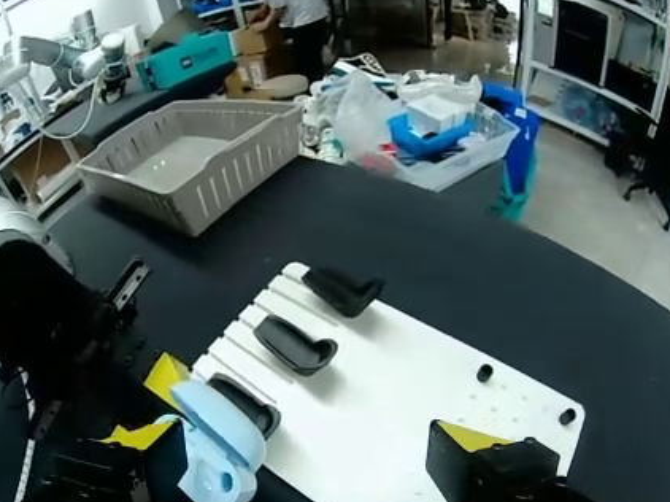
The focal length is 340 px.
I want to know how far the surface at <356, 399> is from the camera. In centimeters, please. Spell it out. Twenty-two centimetres
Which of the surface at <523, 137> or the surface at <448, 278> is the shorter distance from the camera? The surface at <448, 278>
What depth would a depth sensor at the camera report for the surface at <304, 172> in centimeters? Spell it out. Forty-six centimetres
